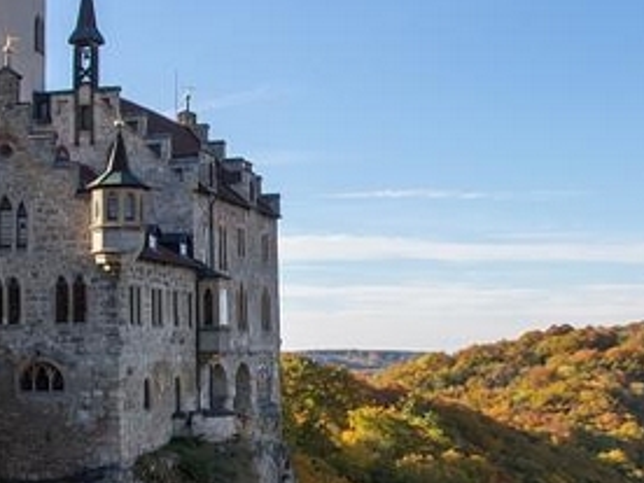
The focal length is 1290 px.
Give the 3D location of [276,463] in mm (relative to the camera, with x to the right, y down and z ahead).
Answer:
(-1785, 8611, 50341)

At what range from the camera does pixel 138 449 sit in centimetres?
3839

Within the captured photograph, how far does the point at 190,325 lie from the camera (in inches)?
1732

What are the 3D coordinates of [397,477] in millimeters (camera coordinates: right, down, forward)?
(4373, 13785, 76543)

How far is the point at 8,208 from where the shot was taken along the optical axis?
3746 cm

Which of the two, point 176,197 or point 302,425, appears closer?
point 176,197

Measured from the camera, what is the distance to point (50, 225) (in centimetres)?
3722

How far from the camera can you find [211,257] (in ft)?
149

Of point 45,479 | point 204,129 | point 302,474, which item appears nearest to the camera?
point 45,479

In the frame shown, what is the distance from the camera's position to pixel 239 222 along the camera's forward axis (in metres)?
49.2

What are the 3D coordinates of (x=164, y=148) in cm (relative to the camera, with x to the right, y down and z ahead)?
(-523, -310, 4264)

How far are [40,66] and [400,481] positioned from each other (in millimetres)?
39436

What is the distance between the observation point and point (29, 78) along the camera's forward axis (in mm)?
44900

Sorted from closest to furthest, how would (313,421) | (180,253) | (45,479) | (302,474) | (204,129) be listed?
(45,479) < (180,253) < (204,129) < (302,474) < (313,421)

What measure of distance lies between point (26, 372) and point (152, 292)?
494 centimetres

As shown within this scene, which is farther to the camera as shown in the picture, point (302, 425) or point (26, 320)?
point (302, 425)

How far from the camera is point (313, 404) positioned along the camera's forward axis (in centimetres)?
7790

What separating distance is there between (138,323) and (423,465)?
4429 centimetres

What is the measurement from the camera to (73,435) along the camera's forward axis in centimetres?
3655

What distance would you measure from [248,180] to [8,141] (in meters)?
15.3

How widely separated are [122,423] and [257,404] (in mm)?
14074

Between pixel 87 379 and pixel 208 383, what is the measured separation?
32.6ft

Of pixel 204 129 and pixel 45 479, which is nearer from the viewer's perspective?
pixel 45 479
